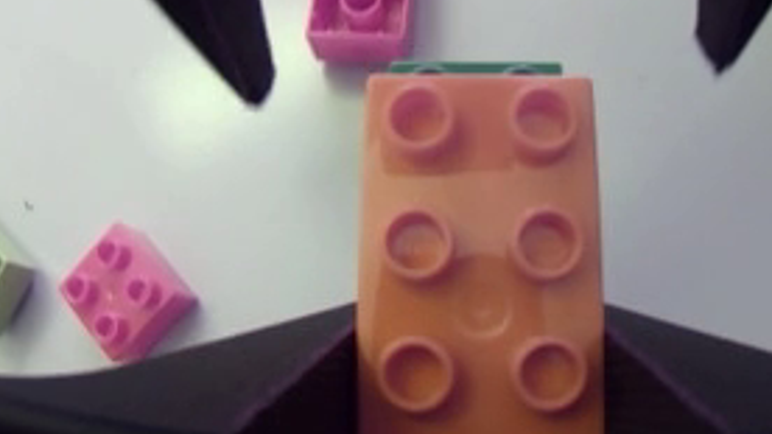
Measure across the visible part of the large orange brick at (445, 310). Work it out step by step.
Actual span: about 3.0 cm
Edges: (359, 310), (599, 310)
Span in pixels = 599 - 359 = 240 px
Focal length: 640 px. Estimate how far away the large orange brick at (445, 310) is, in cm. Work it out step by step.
Depth = focal length * actual span / span in pixels = 640 * 3.0 / 240 = 8.0 cm
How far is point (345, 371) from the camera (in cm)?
7.3
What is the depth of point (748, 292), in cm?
19.2
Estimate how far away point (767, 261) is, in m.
0.195
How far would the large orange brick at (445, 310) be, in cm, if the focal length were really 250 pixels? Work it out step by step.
Depth = focal length * actual span / span in pixels = 250 * 3.0 / 240 = 3.1 cm
